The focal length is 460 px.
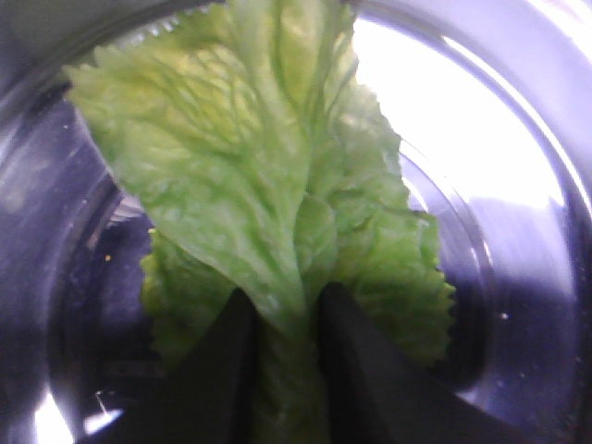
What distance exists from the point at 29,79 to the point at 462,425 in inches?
4.84

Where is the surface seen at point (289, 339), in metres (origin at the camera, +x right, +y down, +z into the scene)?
(0.001, 0.030, 0.101)

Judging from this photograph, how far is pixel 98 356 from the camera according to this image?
0.416 ft

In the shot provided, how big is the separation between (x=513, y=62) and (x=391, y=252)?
5.9cm

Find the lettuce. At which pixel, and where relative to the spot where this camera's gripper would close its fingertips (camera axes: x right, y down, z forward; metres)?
(249,175), offset (-0.008, -0.036, -0.020)

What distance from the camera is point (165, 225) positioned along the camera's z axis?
0.101 meters

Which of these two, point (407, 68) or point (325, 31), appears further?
point (407, 68)

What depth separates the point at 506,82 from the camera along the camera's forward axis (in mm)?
124

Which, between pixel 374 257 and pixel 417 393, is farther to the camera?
pixel 374 257

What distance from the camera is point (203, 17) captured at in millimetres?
101

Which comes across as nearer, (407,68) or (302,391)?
(302,391)

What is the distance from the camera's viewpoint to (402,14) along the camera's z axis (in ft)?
0.401

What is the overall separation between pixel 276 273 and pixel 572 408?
90 millimetres

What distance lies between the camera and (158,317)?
0.113m

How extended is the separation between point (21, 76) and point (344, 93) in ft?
0.270

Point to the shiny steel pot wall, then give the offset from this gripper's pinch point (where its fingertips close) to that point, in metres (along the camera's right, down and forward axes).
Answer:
(481, 120), offset (0.053, -0.053, 0.006)

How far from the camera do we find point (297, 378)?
0.337ft

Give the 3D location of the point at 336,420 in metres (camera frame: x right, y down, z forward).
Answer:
(0.009, 0.039, 0.083)

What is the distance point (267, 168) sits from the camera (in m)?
0.101
